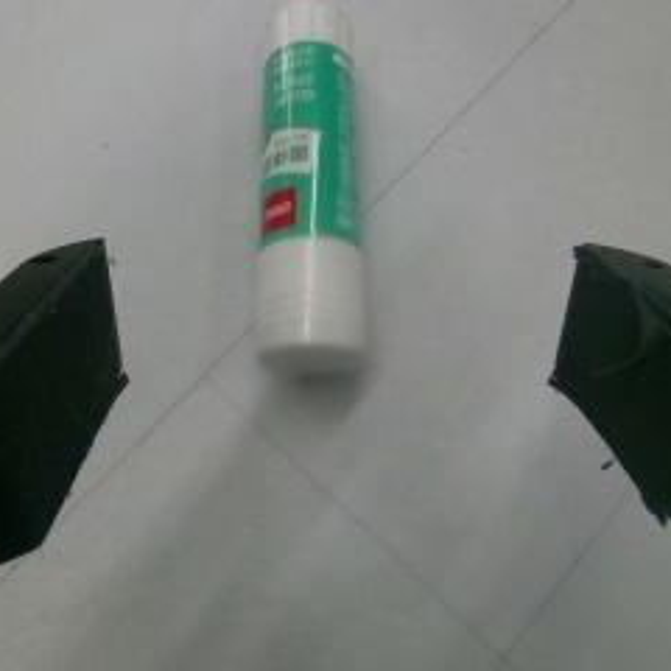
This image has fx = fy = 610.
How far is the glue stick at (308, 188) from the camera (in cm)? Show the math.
Physical size ≈ 2.2 cm
Edges: (262, 190), (357, 186)
Size in pixels = √((357 - 262)² + (190 - 186)²) = 95 px
Depth = focal length · physical size / size in pixels = 610 · 2.2 / 95 = 14.1 cm
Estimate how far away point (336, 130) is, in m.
0.15
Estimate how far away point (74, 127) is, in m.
0.18
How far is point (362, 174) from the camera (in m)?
0.17
